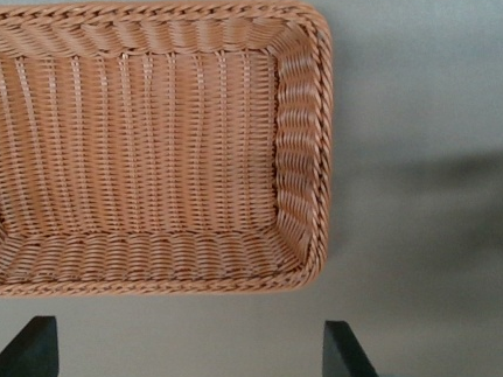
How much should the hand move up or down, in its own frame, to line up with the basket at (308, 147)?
up 6.5 cm
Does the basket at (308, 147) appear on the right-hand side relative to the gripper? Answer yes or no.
yes
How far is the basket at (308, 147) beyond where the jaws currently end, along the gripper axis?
22.6 cm
